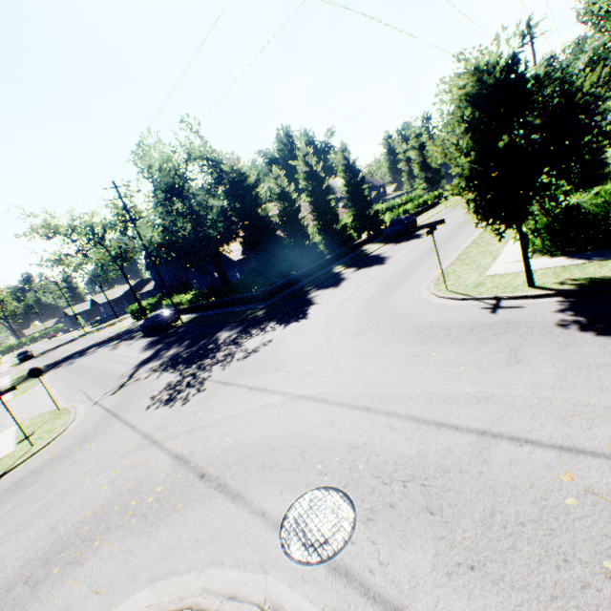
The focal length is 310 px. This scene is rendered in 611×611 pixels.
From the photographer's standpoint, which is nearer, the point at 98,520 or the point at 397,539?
the point at 397,539

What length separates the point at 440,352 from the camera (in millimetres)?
7359

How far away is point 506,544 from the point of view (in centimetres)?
329

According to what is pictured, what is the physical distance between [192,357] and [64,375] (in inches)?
613

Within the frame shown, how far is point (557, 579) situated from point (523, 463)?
139 cm

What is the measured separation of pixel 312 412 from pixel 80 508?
214 inches

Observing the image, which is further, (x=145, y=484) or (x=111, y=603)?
(x=145, y=484)

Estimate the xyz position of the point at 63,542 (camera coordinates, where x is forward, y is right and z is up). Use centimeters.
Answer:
(582, -461, -452)

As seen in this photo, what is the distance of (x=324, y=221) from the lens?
94.4 ft

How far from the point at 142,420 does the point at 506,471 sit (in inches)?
394

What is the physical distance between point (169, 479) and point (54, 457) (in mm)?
6067

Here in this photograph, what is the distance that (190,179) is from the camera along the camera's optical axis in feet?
78.8

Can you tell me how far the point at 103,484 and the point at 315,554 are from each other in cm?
599

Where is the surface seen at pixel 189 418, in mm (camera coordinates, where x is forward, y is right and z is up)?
(8852, -3361, -3278)

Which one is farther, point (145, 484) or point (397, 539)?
point (145, 484)

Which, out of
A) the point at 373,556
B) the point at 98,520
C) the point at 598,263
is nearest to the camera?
the point at 373,556

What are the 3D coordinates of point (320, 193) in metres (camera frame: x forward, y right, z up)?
(28.50, 1.38, 10.46)

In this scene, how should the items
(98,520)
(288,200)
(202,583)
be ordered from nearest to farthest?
(202,583) → (98,520) → (288,200)

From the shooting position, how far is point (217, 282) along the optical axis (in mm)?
44812

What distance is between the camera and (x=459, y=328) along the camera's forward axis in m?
8.11

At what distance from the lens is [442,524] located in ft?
12.3

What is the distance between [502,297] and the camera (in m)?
8.82

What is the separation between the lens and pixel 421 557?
3492 millimetres
